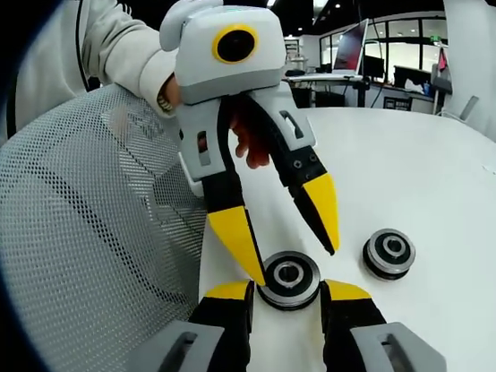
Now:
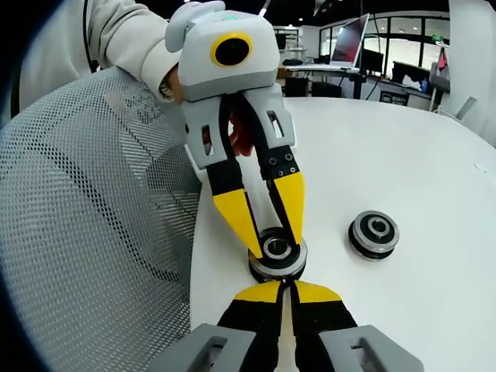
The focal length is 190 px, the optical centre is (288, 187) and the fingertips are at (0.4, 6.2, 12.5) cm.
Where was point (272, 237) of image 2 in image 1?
[283, 262]
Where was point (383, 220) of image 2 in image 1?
[399, 238]
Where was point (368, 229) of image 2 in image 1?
[383, 249]
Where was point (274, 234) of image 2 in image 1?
[285, 259]
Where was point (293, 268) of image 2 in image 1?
[307, 294]
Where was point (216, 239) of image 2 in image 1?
[219, 263]
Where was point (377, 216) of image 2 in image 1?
[392, 234]
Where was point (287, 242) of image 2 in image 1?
[300, 266]
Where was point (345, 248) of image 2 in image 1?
[360, 270]
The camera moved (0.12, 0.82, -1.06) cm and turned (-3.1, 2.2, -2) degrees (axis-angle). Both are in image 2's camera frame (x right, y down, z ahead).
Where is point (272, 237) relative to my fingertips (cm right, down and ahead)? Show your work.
In image 1: (283, 262)
Lens distortion: too large to triangulate
Estimated depth ≈ 13.5 cm
Right of the camera = (x - centre x) × depth / focal length = (272 - 288) × 13.5 / 190 = -1.1 cm
Down from the camera = (y - centre y) × depth / focal length = (237 - 187) × 13.5 / 190 = 3.6 cm
Offset = (right, down, depth) - fingertips = (-1.1, 3.6, 13.5) - (0.4, 6.2, 12.5) = (-1.5, -2.6, 1.0) cm
Would closing now pinch that exact spot? no
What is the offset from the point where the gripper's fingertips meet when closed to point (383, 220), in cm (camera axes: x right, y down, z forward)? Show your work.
In image 1: (399, 238)
Lens distortion: too large to triangulate
Estimated depth ≈ 14.1 cm
Right of the camera ≈ 7.9 cm
Down from the camera ≈ 2.7 cm
Offset = (right, down, depth) - fingertips = (7.9, 2.7, 14.1) - (0.4, 6.2, 12.5) = (7.5, -3.5, 1.6) cm
Would closing now pinch that exact spot? no
